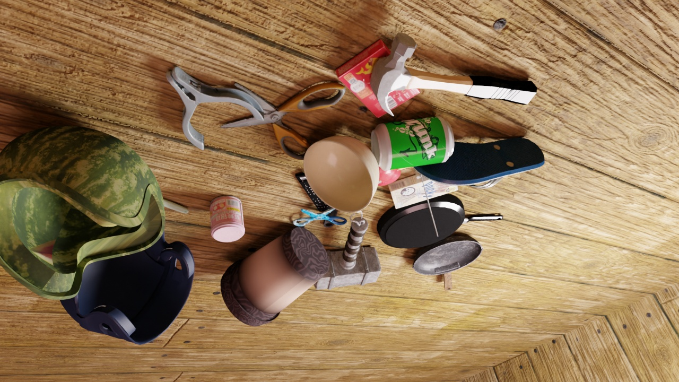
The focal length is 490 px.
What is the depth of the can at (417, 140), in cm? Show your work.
Opposite edges: (371, 148), (453, 137)
Real size across the line of sight ≈ 15.6 cm
Size in pixels = sqrt((453 - 371)^2 + (148 - 137)^2) = 83 px
Distance = focal length * real size / size in pixels = 490 * 15.6 / 83 = 92.1 cm
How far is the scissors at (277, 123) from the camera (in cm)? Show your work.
Opposite edges: (235, 87), (345, 87)
Real size across the line of sight ≈ 19.0 cm
Size in pixels = 345 - 235 = 110 px
Distance = focal length * real size / size in pixels = 490 * 19.0 / 110 = 84.6 cm
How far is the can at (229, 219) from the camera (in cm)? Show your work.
Opposite edges: (227, 195), (227, 242)
Real size across the line of sight ≈ 9.8 cm
Size in pixels = 242 - 195 = 47 px
Distance = focal length * real size / size in pixels = 490 * 9.8 / 47 = 102.2 cm
